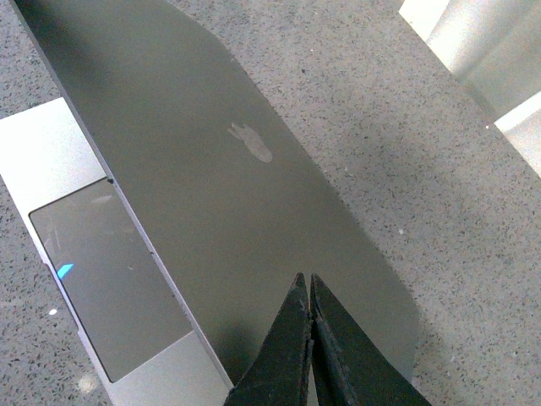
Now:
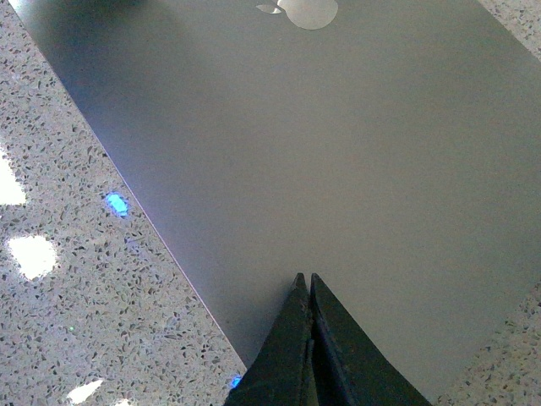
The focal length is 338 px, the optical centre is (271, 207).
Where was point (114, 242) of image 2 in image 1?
[45, 355]
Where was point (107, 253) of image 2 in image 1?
[38, 364]
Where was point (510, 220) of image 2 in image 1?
hidden
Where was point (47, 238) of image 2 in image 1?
out of view
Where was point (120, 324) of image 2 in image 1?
out of view
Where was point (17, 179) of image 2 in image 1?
out of view
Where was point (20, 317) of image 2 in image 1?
out of view
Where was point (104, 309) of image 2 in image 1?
out of view
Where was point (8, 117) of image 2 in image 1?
out of view
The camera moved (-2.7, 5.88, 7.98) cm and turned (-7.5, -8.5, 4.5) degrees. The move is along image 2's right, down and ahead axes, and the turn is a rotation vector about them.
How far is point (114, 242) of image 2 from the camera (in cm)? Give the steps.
Same point in image 1: (45, 355)
Lens distortion: small
Corrected for the turn = (45, 355) rotated by (7.5, 8.5, -4.5) degrees = (129, 309)
Parallax in y = 309 - 242 = 67 px
Pixels from centre = 309 - 207 = 102 px
Depth = (focal length · move down - pixels from centre · move ahead) / parallax = (338 · 5.88 - 102 · 7.98) / 67 = (1987.44 - 813.96) / 67 = 1173.48 / 67 = 17.5 cm
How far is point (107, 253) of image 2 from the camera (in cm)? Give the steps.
Same point in image 1: (38, 364)
Lens distortion: small
Corrected for the turn = (38, 364) rotated by (7.5, 8.5, -4.5) degrees = (124, 317)
Parallax in y = 317 - 253 = 64 px
Pixels from centre = 317 - 207 = 110 px
Depth = (focal length · move down - pixels from centre · move ahead) / parallax = (338 · 5.88 - 110 · 7.98) / 64 = (1987.44 - 877.8) / 64 = 1109.64 / 64 = 17.3 cm
